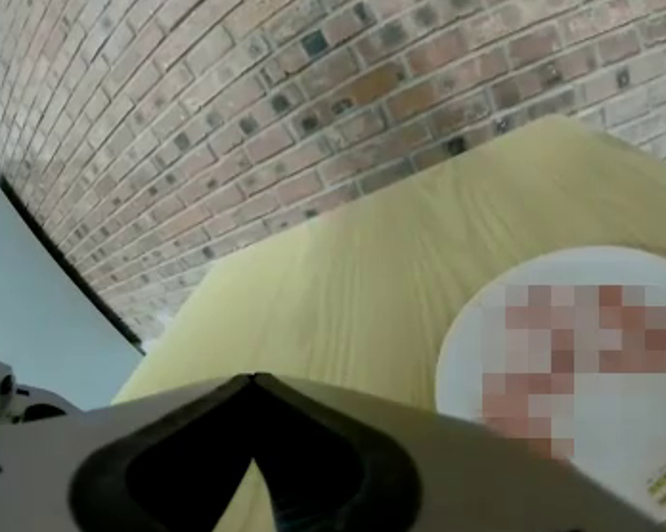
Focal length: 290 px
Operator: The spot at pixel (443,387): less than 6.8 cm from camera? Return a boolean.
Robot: false
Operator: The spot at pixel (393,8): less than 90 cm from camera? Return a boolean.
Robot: true
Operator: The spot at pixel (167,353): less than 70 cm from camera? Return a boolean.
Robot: true
